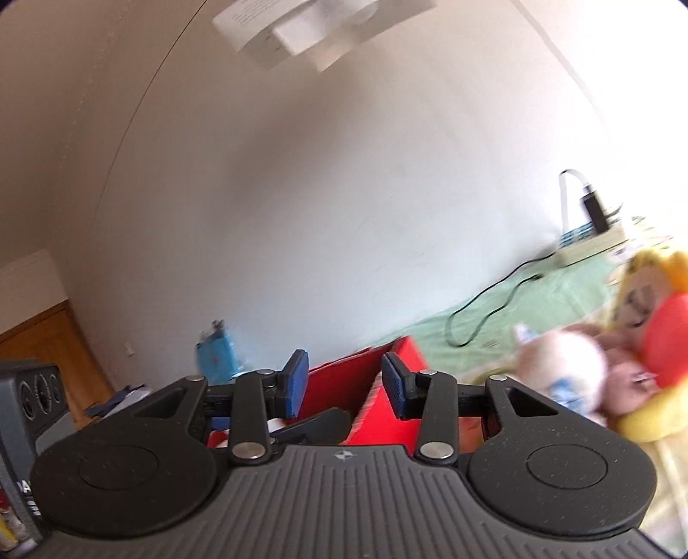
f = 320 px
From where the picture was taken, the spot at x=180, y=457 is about 0.049 m away.
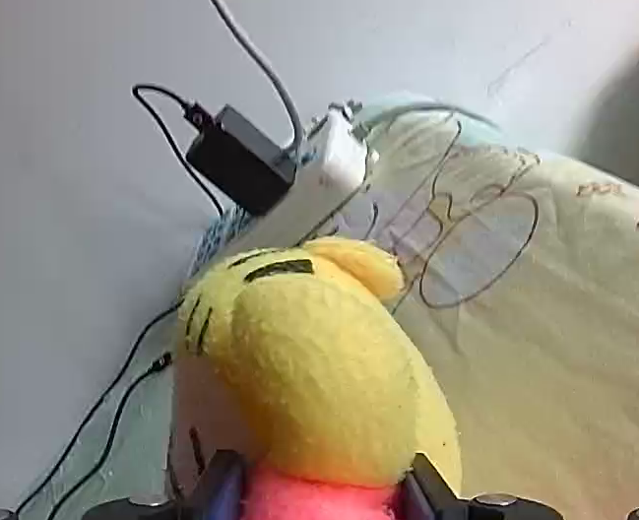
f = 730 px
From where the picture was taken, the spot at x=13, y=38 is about 0.569 m away.
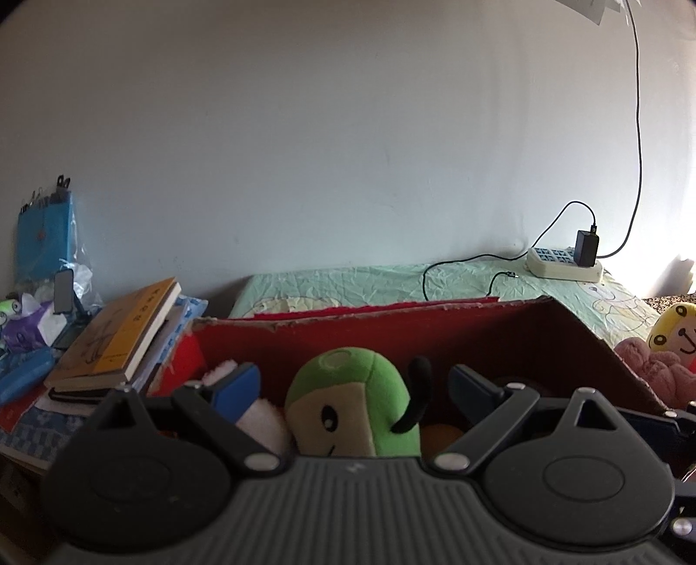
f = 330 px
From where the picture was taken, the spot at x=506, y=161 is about 0.585 m away.
